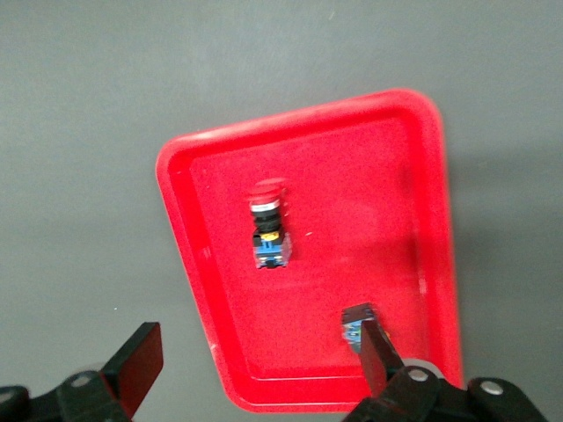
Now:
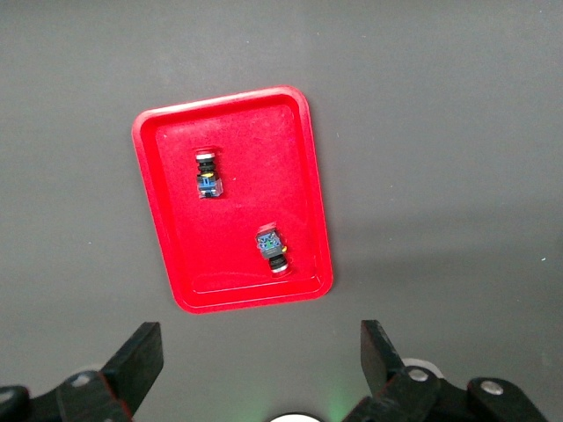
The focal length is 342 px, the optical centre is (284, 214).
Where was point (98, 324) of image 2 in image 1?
hidden
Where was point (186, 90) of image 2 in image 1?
[234, 102]
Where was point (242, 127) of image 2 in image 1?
[322, 157]
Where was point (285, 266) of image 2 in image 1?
hidden
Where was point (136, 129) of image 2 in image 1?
[162, 166]
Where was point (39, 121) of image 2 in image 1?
[37, 155]
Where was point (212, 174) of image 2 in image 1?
[276, 235]
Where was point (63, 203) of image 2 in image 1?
[78, 261]
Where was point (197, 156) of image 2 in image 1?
[253, 207]
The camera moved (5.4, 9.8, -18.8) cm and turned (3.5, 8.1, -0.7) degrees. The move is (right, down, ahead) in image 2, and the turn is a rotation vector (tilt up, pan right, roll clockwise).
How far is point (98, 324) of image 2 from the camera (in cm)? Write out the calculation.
In image 1: hidden, so can't triangulate
Estimated depth ≈ 61.5 cm
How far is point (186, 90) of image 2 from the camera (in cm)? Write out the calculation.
In image 1: (234, 102)
Lens distortion: small
Without the rotation = (234, 102) rotated by (-3.5, -8.1, 0.7) degrees = (186, 121)
Parallax in y = 121 - 90 = 31 px
Pixels from centre = 121 - 214 = -93 px
Depth = (focal length * move down - pixels from centre * move ahead) / parallax = (342 * 9.8 - (-93) * (-18.8)) / 31 = (3351.6 - 1748.4) / 31 = 1603.2 / 31 = 51.7 cm
